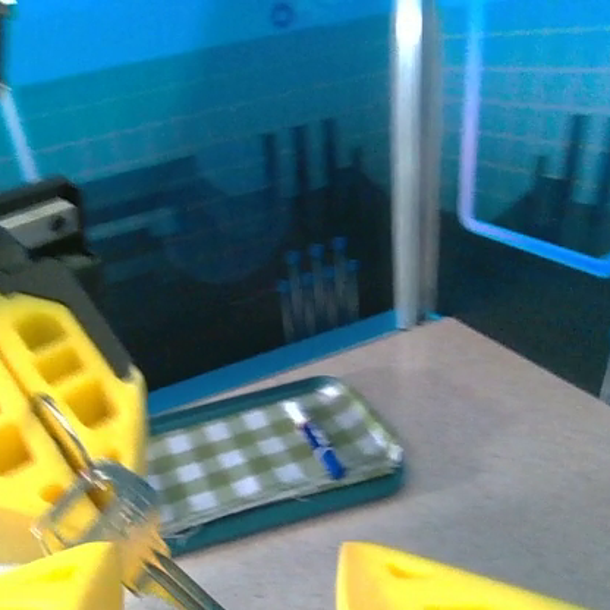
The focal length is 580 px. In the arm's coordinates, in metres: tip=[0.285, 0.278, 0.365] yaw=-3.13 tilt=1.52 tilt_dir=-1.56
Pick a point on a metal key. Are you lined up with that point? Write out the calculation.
Metal key: at (128, 519)
Where the gripper would land if it went straight down: below the picture
Offset right in the picture ≈ -0.023 m
Offset up in the picture ≈ 0.024 m
Picture right, in the arm's axes = (cos(yaw), sin(yaw)) = (cos(-3.13), sin(-3.13)) = (-1.000, -0.012)
Picture up, in the arm's axes = (-sin(yaw), cos(yaw)) = (0.012, -1.000)
Move = offset right · picture right + offset up · picture up = -0.023 · (-1.000, -0.012) + 0.024 · (0.012, -1.000) = (0.023, -0.024) m
Target = tip + move = (0.285, 0.278) + (0.023, -0.024) = (0.308, 0.254) m
Length of the move = √(0.023² + (-0.024)²) = 0.033 m
Lined up (within 0.02 m)? 0.033 ≥ 0.02, so no
